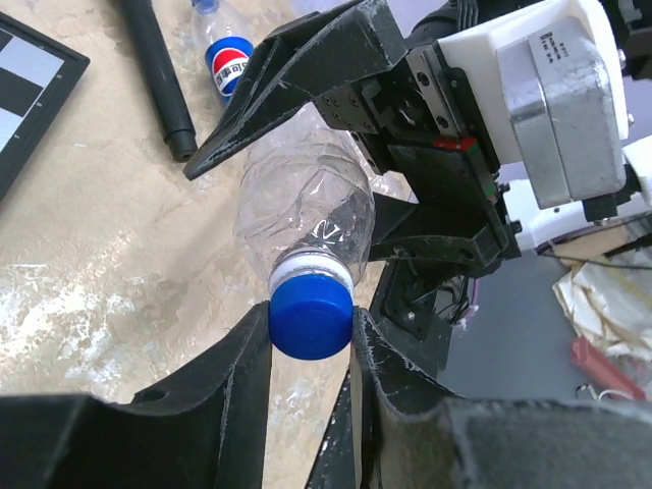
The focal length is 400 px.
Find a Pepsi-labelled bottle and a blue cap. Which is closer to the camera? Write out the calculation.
Pepsi-labelled bottle: pixel (220, 30), depth ≈ 44.2 cm
Blue cap: pixel (311, 306), depth ≈ 12.6 cm
Compare the depths: 12.6 < 44.2
Closer: blue cap
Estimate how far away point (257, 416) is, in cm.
9.7
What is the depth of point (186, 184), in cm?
38.4
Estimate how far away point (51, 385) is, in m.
0.27
